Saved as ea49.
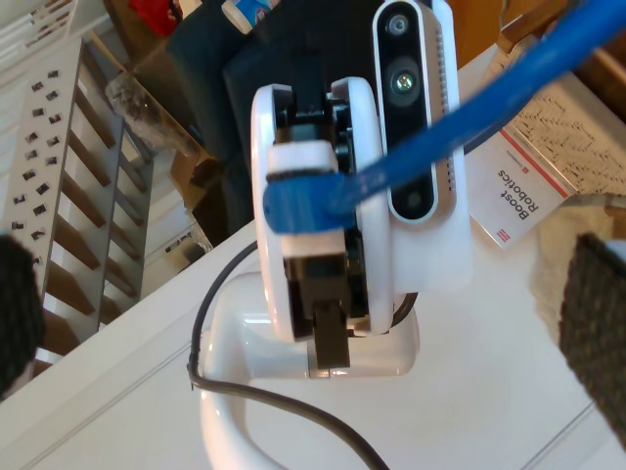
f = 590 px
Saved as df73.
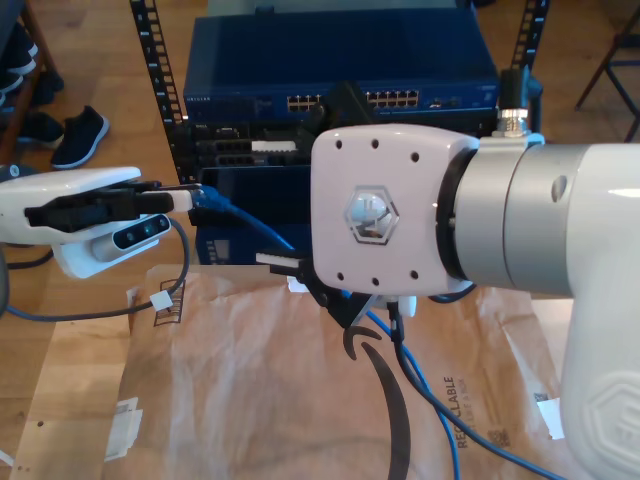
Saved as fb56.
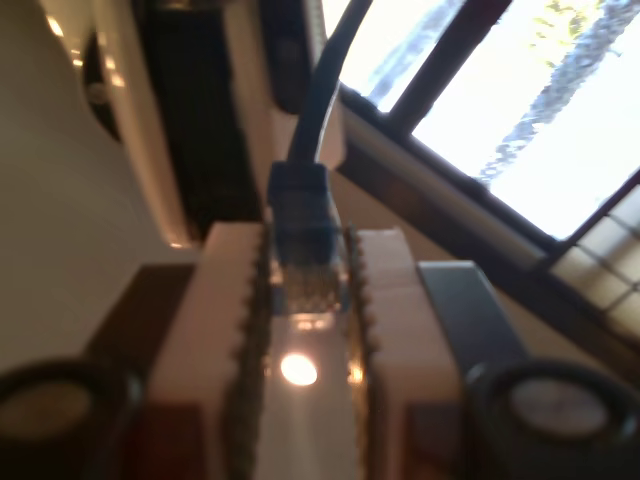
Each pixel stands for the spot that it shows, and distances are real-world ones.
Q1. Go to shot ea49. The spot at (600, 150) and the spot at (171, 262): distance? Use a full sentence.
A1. Measured in 3D, the distance from the spot at (600, 150) to the spot at (171, 262) is 14.7 ft.

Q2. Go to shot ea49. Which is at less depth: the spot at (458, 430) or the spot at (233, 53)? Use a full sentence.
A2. Of the spot at (458, 430) and the spot at (233, 53), the one in front from the camera's view is the spot at (458, 430).

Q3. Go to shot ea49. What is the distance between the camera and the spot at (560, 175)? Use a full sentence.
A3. The picture puts the spot at (560, 175) at a depth of 4.8 ft.

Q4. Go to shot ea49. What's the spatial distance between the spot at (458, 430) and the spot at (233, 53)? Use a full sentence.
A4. The segment joining the spot at (458, 430) and the spot at (233, 53) has a length of 4.5 ft.

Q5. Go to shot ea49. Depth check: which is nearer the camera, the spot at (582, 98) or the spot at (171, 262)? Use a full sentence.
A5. Of the spot at (582, 98) and the spot at (171, 262), the camera is closer to the spot at (582, 98).

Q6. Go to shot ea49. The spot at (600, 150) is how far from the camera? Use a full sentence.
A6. The distance from the camera to the spot at (600, 150) comes out to 4.3 ft.

